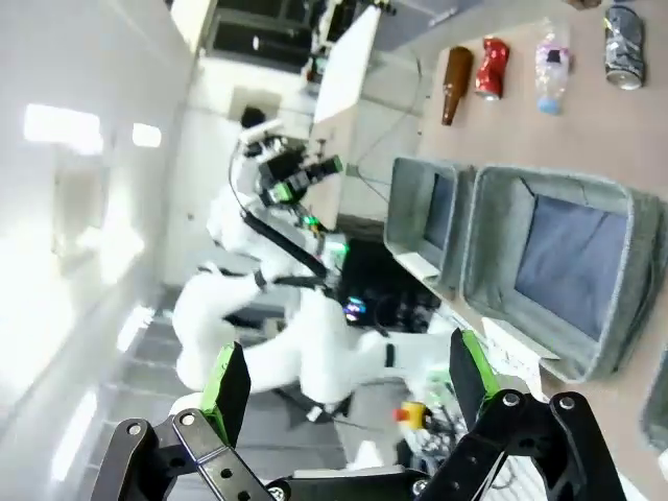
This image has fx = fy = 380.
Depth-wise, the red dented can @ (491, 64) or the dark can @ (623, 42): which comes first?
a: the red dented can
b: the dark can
b: the dark can
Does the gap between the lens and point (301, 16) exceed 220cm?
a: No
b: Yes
b: Yes
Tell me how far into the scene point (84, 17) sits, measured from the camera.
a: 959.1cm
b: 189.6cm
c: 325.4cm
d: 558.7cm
b: 189.6cm
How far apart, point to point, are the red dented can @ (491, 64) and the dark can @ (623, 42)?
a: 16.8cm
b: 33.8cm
b: 33.8cm
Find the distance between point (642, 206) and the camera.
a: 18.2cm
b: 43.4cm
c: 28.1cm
c: 28.1cm
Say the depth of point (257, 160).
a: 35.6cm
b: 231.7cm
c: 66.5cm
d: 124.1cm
c: 66.5cm
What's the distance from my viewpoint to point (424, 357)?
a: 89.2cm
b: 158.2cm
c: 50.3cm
a: 89.2cm
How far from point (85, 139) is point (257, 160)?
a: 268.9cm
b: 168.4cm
a: 268.9cm
